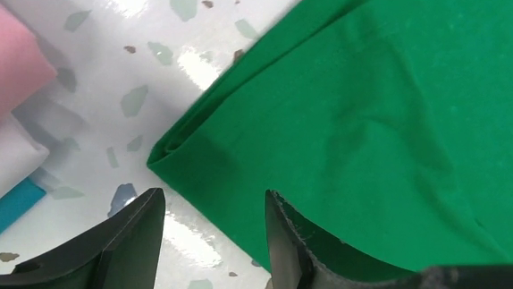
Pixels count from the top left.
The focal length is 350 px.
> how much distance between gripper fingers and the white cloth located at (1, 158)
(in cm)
8.1 cm.
